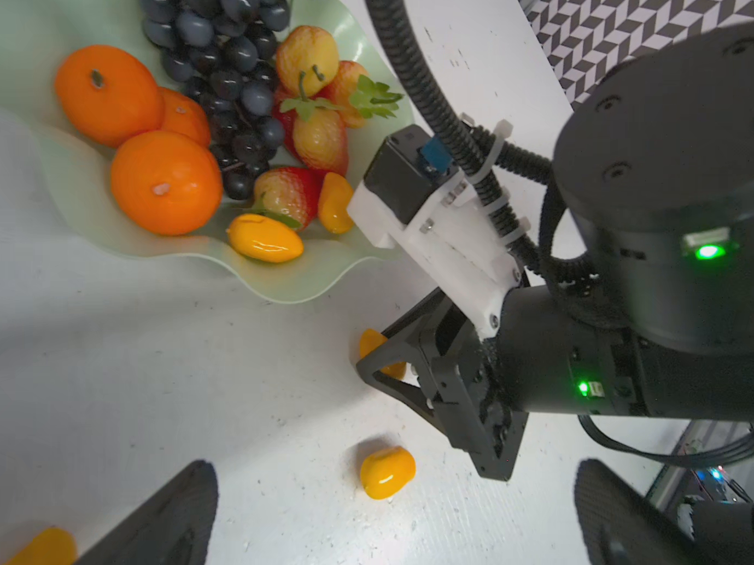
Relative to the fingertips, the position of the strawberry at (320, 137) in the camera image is higher.
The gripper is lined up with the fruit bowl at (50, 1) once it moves 0.151 meters to the left and 0.111 meters up.
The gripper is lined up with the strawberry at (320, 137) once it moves 0.033 meters to the left and 0.048 meters up.
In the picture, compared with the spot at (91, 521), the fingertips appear higher.
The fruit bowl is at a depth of 0.171 meters.
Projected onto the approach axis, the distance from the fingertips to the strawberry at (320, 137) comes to 0.171 meters.
